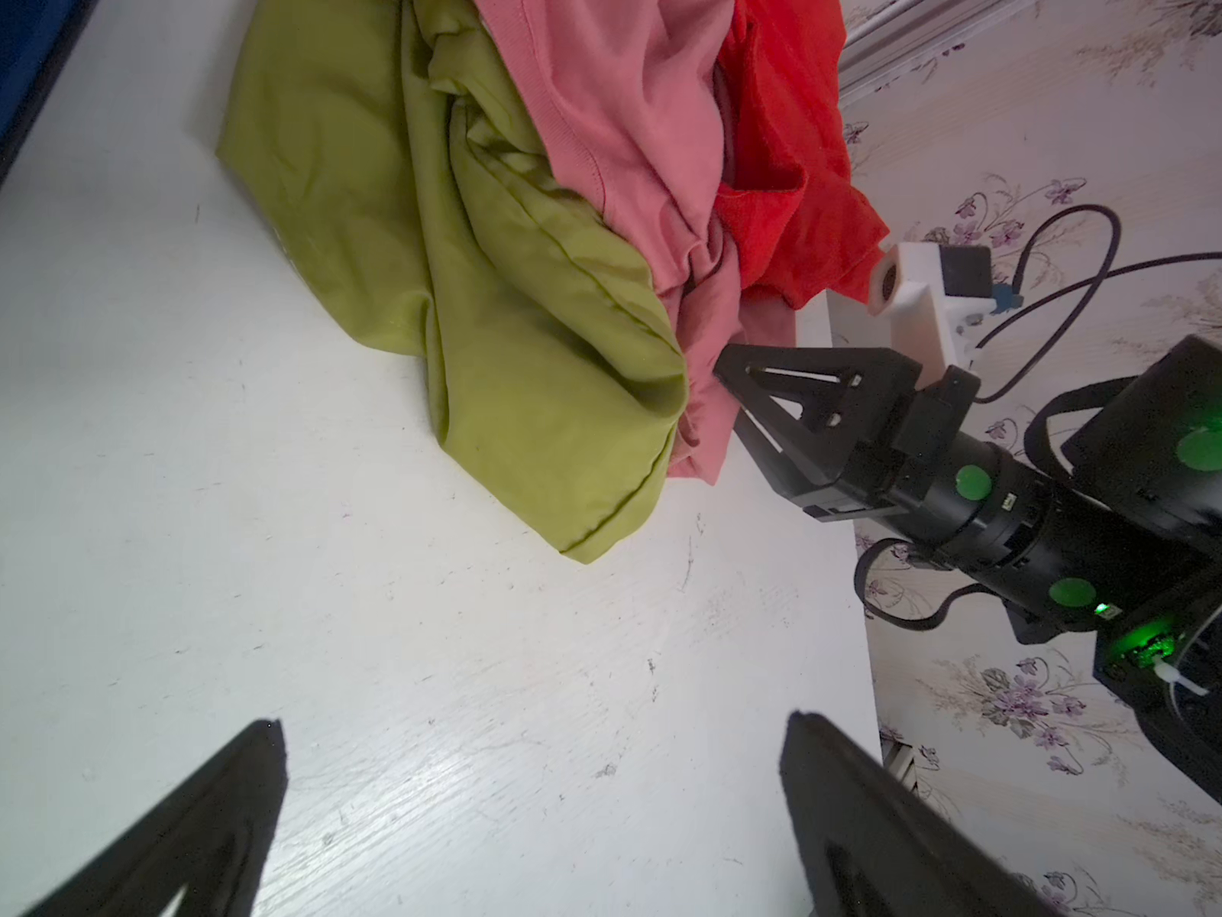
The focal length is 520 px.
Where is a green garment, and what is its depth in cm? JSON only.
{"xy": [383, 147], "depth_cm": 22.1}
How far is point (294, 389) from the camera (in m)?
0.20
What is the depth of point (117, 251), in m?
0.17
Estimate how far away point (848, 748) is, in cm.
8.2
